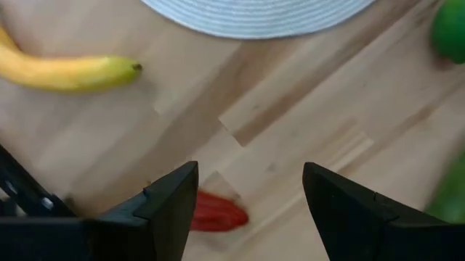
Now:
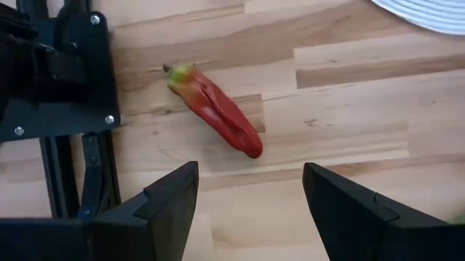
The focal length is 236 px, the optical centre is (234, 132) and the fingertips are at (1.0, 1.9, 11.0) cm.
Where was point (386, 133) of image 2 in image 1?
[342, 136]
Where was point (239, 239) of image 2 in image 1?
out of view
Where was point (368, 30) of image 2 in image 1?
[268, 62]
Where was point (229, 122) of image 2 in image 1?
[208, 219]
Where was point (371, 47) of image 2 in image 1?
[281, 75]
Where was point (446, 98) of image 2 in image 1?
[373, 76]
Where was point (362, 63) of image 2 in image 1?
[282, 93]
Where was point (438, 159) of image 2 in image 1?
[399, 131]
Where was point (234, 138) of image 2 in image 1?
[220, 226]
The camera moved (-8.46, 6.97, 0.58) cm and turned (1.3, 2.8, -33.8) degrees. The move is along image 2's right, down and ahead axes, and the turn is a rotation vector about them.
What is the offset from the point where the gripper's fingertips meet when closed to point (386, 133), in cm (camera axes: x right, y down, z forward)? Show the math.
In image 1: (342, 136)
Lens distortion: small
Without the rotation = (342, 136) rotated by (-1.3, -2.8, 33.8) degrees = (308, 196)
Disparity in x = 308 − 386 = -78 px
Pixels from centre = 308 − 234 = 74 px
Depth = (focal length × move right − pixels from centre × move ahead) ÷ disparity = (236 × (-8.46) − 74 × 0.58) ÷ (-78) = (-1996.56 − 42.92) ÷ (-78) = -2039.48 ÷ (-78) = 26.1 cm
Right of the camera ≈ 17.0 cm
Down from the camera ≈ 0.1 cm
Offset = (right, down, depth) − fingertips = (17.0, 0.1, 26.1) − (1.0, 1.9, 11.0) = (16.0, -1.8, 15.1) cm
Would closing now pinch that exact spot? no
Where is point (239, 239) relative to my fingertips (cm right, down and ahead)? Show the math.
In image 1: out of view, so can't triangulate
Depth ≈ 27.9 cm
Right of the camera ≈ 0.6 cm
Down from the camera ≈ 12.8 cm
Offset = (right, down, depth) − fingertips = (0.6, 12.8, 27.9) − (1.0, 1.9, 11.0) = (-0.4, 10.9, 16.9) cm
Would closing now pinch that exact spot? no
